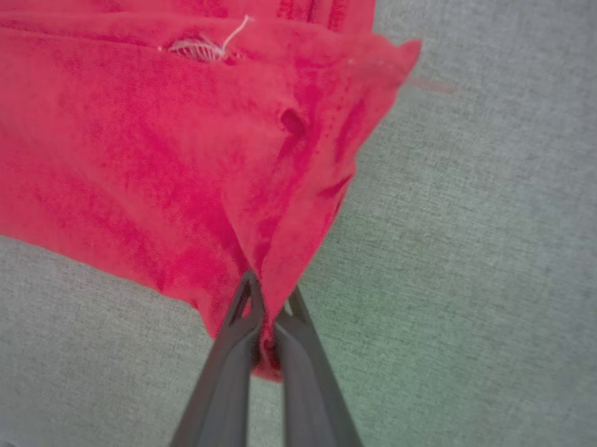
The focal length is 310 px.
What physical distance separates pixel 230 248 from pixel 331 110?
0.059 meters

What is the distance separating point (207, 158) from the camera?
10.8 cm

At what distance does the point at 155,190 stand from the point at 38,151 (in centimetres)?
5.2

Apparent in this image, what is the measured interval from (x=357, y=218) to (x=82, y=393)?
14.2 cm

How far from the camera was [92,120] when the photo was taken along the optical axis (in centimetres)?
10.6

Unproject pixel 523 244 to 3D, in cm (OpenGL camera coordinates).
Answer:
(8.0, -0.8, -11.9)

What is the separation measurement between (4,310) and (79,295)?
42 mm

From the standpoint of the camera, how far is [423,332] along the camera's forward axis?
121mm

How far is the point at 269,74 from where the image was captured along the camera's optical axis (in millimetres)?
106

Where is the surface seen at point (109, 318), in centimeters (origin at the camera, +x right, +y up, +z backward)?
(-8.0, -4.1, -12.1)

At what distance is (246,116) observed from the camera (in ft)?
0.348

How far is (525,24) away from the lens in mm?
121

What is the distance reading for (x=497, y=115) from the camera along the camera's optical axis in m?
0.119

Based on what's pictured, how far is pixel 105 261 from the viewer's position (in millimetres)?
113

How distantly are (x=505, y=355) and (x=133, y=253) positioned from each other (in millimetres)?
144

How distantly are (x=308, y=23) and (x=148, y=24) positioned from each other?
0.058 meters

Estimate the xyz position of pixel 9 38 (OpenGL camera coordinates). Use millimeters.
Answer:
(-113, 74, -102)

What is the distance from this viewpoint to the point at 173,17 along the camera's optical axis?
0.103 metres
